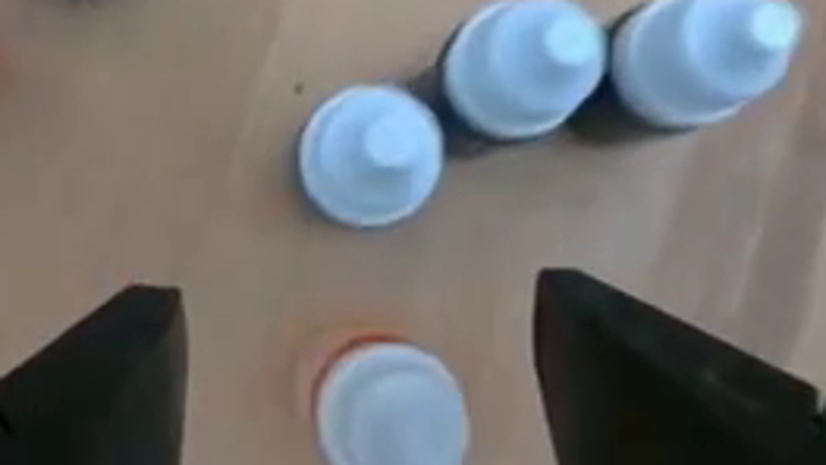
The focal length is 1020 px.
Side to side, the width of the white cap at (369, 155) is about 1.7 centimetres.
